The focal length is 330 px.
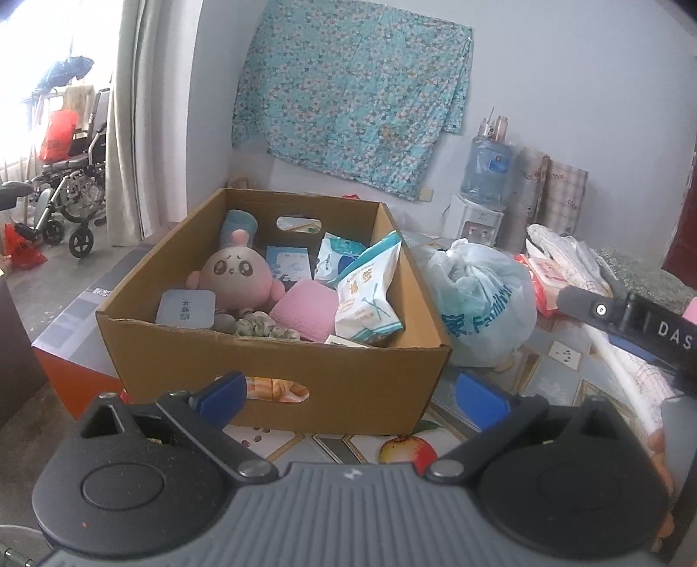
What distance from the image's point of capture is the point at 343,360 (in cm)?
24.5

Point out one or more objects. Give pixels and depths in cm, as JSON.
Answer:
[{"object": "cardboard box", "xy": [279, 371], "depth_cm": 24.9}]

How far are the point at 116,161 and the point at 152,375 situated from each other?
5.014 ft

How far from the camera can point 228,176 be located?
1824 mm

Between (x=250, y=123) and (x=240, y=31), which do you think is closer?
(x=240, y=31)

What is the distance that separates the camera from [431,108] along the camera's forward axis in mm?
1623

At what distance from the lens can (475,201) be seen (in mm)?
1687

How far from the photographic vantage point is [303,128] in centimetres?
171.5

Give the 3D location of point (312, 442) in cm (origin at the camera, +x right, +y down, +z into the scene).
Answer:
(-3.5, 13.2, 28.1)

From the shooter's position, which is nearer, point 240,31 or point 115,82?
point 115,82

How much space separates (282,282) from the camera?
0.468 m

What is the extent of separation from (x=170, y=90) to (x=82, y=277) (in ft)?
3.177

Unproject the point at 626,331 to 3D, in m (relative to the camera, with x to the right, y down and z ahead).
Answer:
(0.135, 0.016, 0.117)

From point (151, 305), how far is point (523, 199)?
1970 mm

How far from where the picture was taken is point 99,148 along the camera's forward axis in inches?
46.63

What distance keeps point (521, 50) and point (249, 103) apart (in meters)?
1.687

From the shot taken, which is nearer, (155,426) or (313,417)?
(155,426)

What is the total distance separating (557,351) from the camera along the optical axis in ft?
1.430
